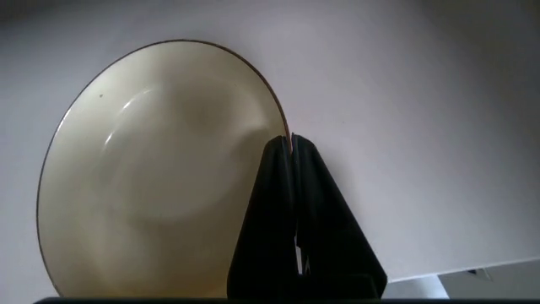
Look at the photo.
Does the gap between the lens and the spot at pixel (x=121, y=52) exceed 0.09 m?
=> yep
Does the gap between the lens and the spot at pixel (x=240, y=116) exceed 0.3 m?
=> nope
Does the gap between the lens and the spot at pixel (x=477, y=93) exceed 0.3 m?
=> nope
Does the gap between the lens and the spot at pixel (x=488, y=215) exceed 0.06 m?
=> yep
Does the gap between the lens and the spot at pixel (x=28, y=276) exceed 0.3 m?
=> nope
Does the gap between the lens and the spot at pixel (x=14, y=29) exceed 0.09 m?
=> yep
